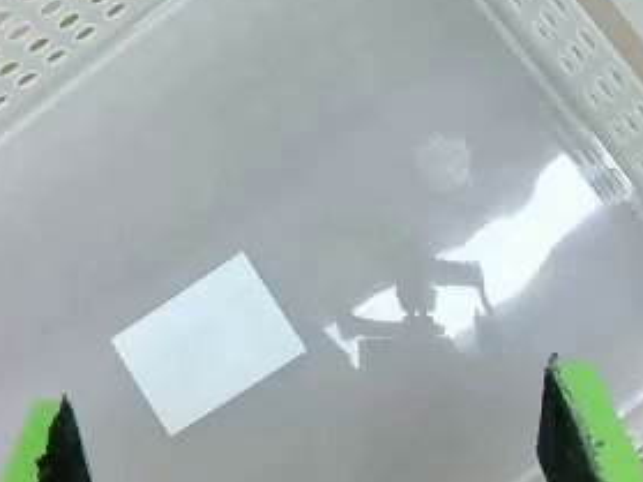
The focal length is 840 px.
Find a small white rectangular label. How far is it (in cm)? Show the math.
Pixel: (208, 351)
Opposite edges: (176, 296), (238, 393)
Size in the image = √((238 - 176)² + (393 - 296)²) = 115 px
Actual size ≈ 3.5 cm
Depth = focal length × actual size / size in the image = 840 × 3.5 / 115 = 25.6 cm
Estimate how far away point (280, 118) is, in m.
0.251
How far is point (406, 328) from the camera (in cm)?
23.7
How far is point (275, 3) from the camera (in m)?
0.256
